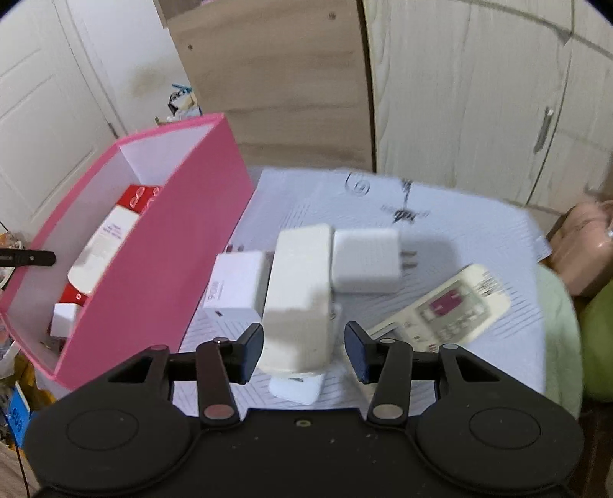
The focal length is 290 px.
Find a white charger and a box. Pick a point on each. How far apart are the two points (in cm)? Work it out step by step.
White charger: at (367, 260), depth ~ 21.9 cm
Box: at (143, 303), depth ~ 19.3 cm
Offset in the image plane ~ 17.5 cm
Depth offset = 21.9 - 19.3 = 2.6 cm
Total distance = sqrt(offset in the image plane**2 + depth offset**2) = sqrt(17.5**2 + 2.6**2) = 17.7 cm
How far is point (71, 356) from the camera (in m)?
0.129
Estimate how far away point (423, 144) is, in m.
0.522
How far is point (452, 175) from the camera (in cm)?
55.3
